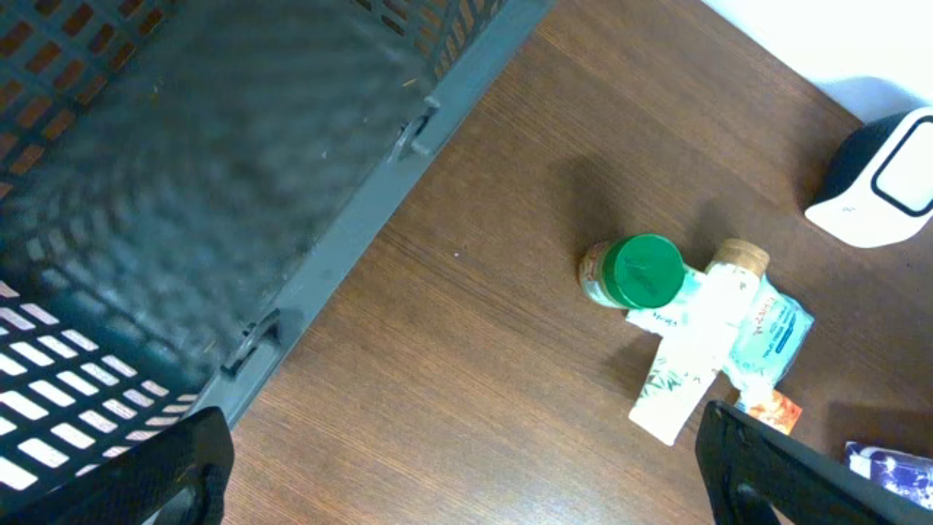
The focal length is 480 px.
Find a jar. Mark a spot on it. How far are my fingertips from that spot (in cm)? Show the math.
Where the fingertips would meet: pixel (463, 431), depth ≈ 9.5 cm
Jar: pixel (633, 270), depth ≈ 40.5 cm
Forward = object depth - fingertip depth = 40.5 - 9.5 = 31.0 cm
Right of the fingertips ≈ 14.2 cm
Down from the fingertips ≈ -2.8 cm
Distance = √(forward² + right² + down²) = √(31.0² + 14.2² + (-2.8)²) = 34.2 cm
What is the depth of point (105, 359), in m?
0.363
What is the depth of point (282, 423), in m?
0.431
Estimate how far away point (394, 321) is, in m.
0.452
